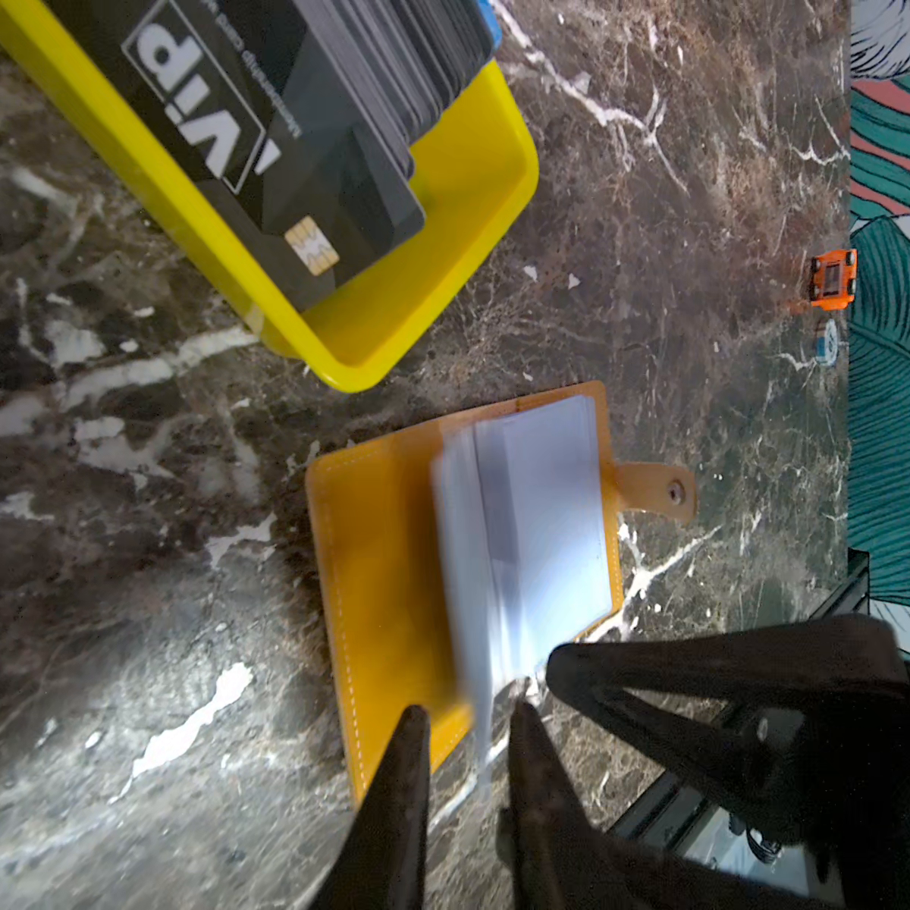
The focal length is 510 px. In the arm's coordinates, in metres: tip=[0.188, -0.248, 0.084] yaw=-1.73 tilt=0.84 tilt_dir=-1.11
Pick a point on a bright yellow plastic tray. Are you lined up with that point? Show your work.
Bright yellow plastic tray: at (476, 168)
Spot straight below the gripper: (288, 624)
Error right in the picture ≈ 0.048 m
Error up in the picture ≈ 0.127 m
Picture right, in the arm's axes = (cos(yaw), sin(yaw)) = (cos(-1.73), sin(-1.73)) = (-0.159, -0.987)
Picture up, in the arm's axes = (-sin(yaw), cos(yaw)) = (0.987, -0.159)
Move = error right * picture right + error up * picture up = 0.048 * (-0.159, -0.987) + 0.127 * (0.987, -0.159) = (0.118, -0.068) m
Target = tip + move = (0.188, -0.248) + (0.118, -0.068) = (0.306, -0.316) m
Length of the move = sqrt(0.118^2 + (-0.068)^2) = 0.136 m
Lined up (within 0.02 m)? 0.136 >= 0.02, so no
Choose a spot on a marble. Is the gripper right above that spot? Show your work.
Marble: at (36, 444)
Spot straight below the gripper: (288, 624)
Error right in the picture ≈ -0.056 m
Error up in the picture ≈ 0.050 m
Picture right, in the arm's axes = (cos(yaw), sin(yaw)) = (cos(-1.73), sin(-1.73)) = (-0.159, -0.987)
Picture up, in the arm's axes = (-sin(yaw), cos(yaw)) = (0.987, -0.159)
Move = error right * picture right + error up * picture up = -0.056 * (-0.159, -0.987) + 0.050 * (0.987, -0.159) = (0.058, 0.047) m
Target = tip + move = (0.188, -0.248) + (0.058, 0.047) = (0.246, -0.201) m
Length of the move = sqrt(0.058^2 + 0.047^2) = 0.075 m
Lined up (within 0.02 m)? 0.075 >= 0.02, so no
